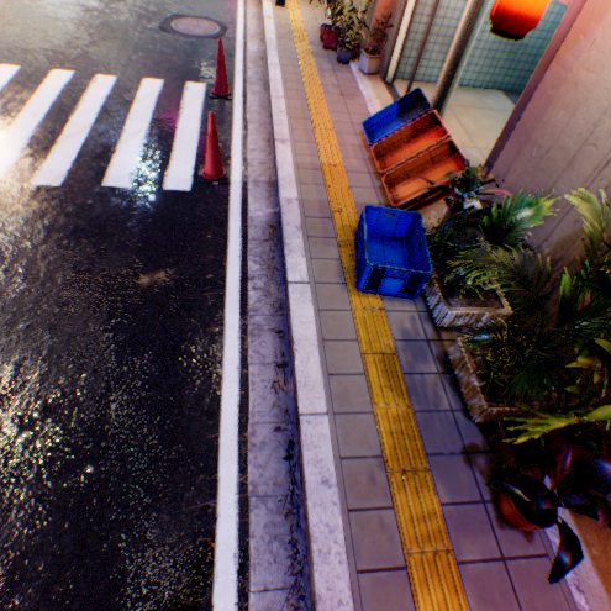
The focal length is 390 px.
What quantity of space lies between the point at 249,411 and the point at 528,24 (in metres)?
4.17

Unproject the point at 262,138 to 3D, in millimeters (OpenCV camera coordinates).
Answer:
(-670, -2565, 5983)

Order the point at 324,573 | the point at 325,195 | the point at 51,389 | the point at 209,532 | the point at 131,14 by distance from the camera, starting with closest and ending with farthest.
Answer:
the point at 324,573, the point at 209,532, the point at 51,389, the point at 325,195, the point at 131,14

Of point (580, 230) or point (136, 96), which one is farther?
point (136, 96)

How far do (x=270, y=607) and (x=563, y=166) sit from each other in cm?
395

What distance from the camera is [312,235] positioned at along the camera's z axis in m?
4.45

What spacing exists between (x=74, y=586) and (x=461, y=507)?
2.56 metres

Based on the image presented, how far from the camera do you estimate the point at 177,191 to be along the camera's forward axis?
194 inches

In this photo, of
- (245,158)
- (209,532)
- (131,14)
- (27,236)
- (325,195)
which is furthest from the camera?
(131,14)

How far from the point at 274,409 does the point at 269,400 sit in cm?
9

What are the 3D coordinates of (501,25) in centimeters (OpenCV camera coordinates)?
(177, -254, 355)

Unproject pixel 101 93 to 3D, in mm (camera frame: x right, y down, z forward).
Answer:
(-3290, -3431, 6213)

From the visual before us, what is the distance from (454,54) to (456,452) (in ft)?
16.0

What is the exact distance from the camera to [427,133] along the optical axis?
534 centimetres

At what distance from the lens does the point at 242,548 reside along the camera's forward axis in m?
2.68

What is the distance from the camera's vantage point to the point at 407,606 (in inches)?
96.3

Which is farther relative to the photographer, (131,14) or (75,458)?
(131,14)

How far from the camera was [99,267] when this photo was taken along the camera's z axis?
399 cm

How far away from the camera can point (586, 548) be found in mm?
2810

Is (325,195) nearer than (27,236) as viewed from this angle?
No

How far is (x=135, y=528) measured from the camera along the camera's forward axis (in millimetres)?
2655

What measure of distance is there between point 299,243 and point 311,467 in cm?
235

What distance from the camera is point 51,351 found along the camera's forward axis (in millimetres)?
3349
